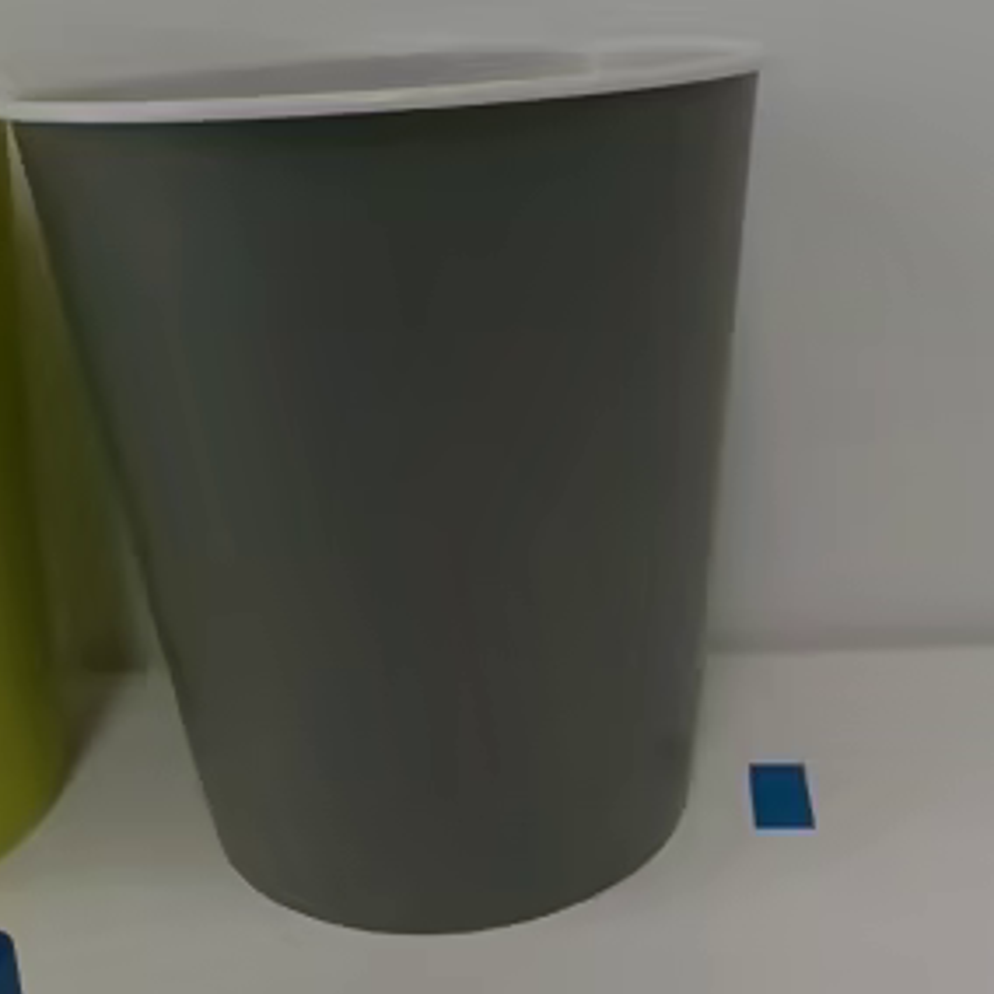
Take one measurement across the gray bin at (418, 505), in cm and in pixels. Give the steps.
Physical size ≈ 28.3 cm
Edge pixels: (372, 56), (459, 931)
Apparent size = √((459 - 372)² + (931 - 56)²) = 879 px
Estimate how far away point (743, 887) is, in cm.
40.5
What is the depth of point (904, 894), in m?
0.40
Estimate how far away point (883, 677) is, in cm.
51.8
